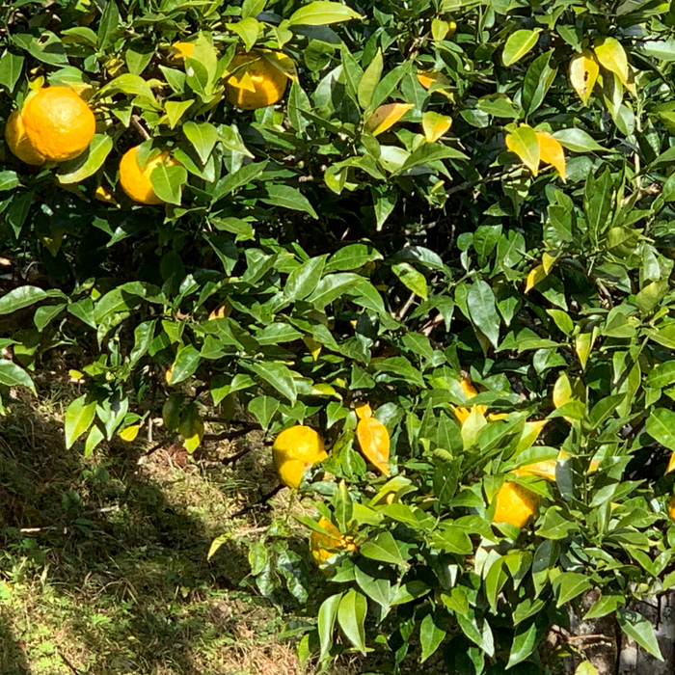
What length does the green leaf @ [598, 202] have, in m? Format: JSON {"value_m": 0.069}
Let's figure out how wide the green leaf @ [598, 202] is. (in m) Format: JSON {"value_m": 0.026}
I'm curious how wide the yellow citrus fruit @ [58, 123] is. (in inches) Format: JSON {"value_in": 2.6}
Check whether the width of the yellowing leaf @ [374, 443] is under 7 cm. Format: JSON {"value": true}
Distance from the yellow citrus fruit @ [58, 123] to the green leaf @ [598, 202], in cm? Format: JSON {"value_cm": 50.9}
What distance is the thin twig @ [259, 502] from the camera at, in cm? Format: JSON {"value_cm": 175.7}
